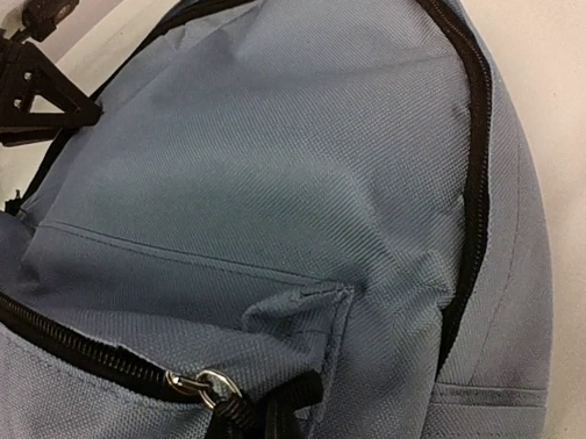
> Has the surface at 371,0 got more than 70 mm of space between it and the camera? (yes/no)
yes
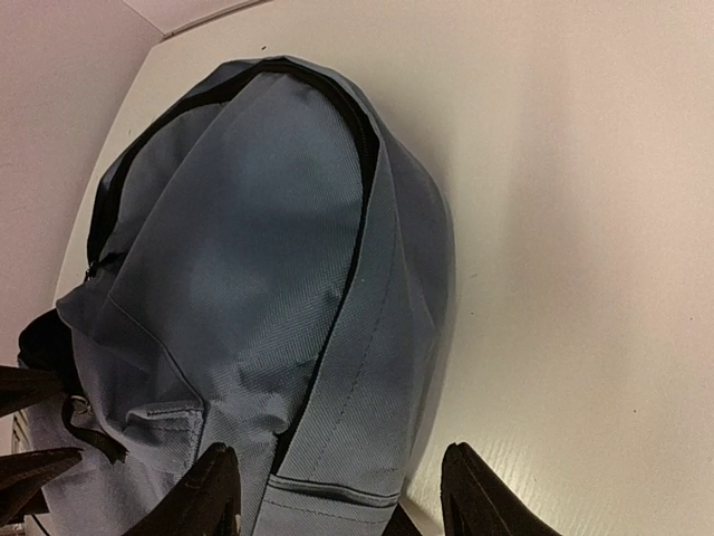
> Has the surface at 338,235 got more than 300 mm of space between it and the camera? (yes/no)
no
